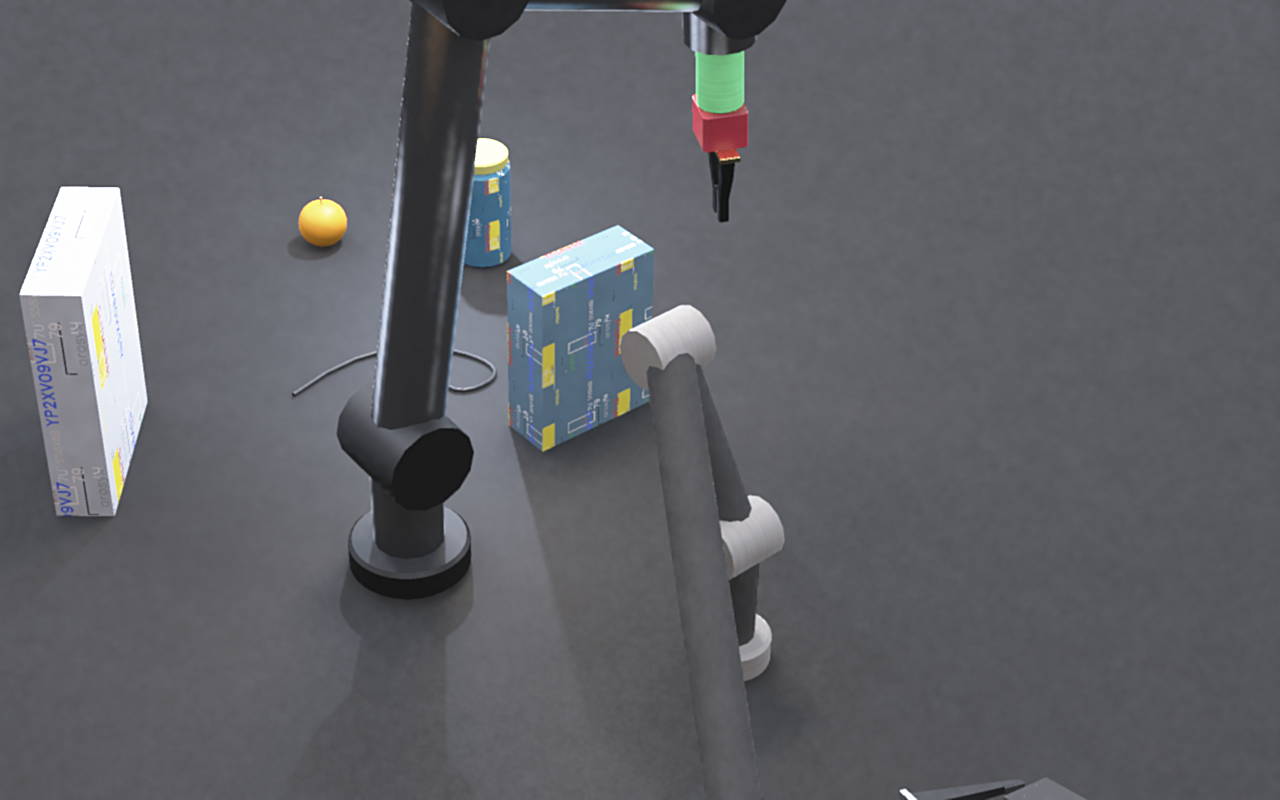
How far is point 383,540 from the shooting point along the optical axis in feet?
7.404

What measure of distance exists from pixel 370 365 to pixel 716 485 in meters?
0.650

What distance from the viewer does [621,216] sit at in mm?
2869

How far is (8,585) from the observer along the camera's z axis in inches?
89.13

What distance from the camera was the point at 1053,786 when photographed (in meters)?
1.929

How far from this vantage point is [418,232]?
2.057 m

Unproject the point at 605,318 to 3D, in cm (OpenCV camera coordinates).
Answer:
(-3.8, -8.9, 242.5)

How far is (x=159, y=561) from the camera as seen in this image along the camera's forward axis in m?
2.300

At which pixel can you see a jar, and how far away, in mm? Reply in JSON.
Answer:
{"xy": [489, 208], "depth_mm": 2706}

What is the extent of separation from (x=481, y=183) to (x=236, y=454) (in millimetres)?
472

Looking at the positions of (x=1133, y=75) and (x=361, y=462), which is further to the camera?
(x=1133, y=75)

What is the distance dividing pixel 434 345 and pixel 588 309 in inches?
12.35

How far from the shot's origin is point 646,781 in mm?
2066

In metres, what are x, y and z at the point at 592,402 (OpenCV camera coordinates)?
(-0.053, 0.003, 2.479)

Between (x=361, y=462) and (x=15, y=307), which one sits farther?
(x=15, y=307)

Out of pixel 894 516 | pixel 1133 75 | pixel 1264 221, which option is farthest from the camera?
pixel 1133 75

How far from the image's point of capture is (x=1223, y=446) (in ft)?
8.216

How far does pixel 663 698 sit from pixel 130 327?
0.737 m
